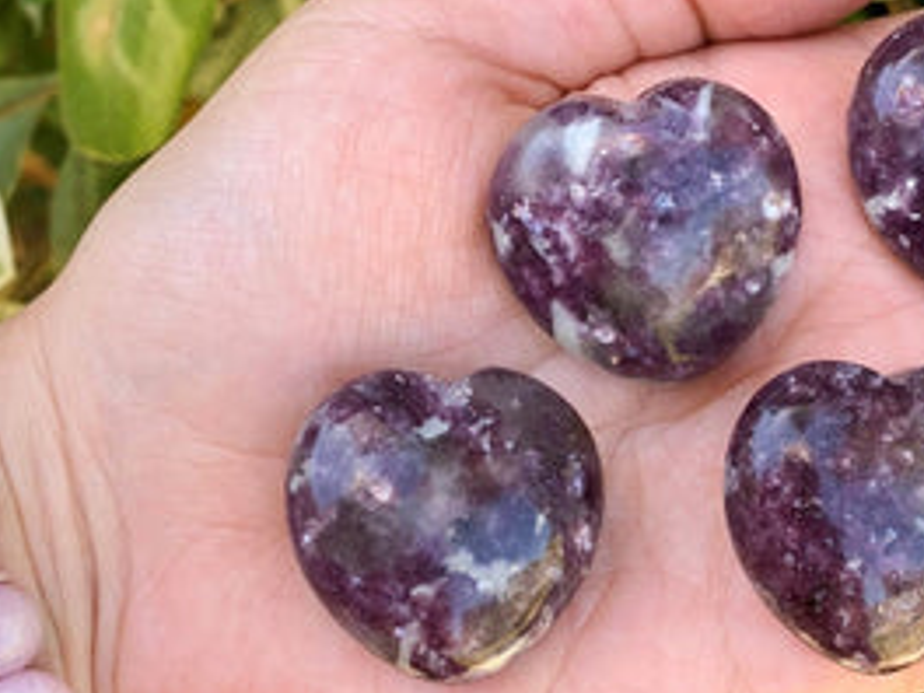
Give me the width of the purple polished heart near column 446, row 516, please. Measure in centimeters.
around 3.0 centimeters
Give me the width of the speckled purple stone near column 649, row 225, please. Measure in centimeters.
around 3.1 centimeters
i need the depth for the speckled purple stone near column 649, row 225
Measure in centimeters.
around 29.8 centimeters
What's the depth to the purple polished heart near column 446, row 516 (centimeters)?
around 28.7 centimeters
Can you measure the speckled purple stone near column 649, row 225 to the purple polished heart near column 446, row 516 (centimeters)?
around 3.6 centimeters
